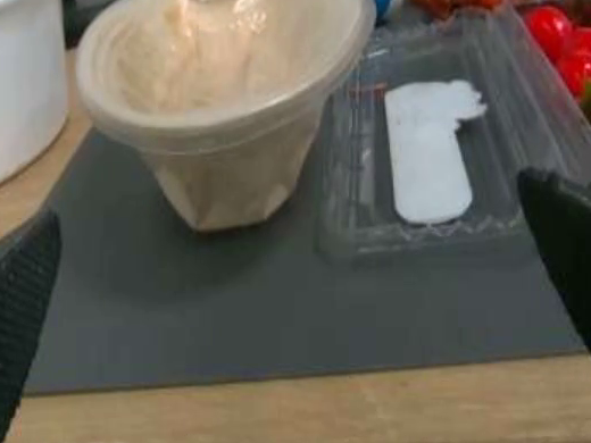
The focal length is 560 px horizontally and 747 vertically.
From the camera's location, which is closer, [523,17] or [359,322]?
[359,322]

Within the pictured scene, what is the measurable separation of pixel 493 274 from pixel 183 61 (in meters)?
0.210

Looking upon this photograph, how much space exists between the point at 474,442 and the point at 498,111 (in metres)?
0.170

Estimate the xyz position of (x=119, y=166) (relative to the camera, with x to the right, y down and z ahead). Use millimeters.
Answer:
(-110, -26, 340)

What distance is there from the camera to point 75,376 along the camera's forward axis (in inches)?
8.37

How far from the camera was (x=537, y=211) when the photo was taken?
11.9 cm

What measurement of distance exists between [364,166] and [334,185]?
0.89 inches

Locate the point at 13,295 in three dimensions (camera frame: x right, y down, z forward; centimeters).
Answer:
(-5.0, 1.0, 9.5)

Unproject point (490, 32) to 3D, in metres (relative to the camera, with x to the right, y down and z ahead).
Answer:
(0.125, -0.092, 0.367)

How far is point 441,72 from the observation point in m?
0.364

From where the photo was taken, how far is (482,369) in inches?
7.69

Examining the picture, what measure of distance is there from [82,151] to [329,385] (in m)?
0.240

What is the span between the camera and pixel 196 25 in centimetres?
36.2

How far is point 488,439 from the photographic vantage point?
0.580 feet

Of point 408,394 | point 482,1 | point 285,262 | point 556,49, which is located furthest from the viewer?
point 482,1

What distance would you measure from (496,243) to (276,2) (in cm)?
18.9

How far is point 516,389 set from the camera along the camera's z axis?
188 millimetres

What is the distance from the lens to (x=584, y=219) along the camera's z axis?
0.104 meters

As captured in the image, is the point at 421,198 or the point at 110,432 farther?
the point at 421,198

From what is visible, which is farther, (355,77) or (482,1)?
(482,1)

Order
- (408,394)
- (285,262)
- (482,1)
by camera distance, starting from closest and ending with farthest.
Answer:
(408,394) < (285,262) < (482,1)

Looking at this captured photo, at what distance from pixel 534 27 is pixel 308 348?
242 mm

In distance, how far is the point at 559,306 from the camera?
0.211m
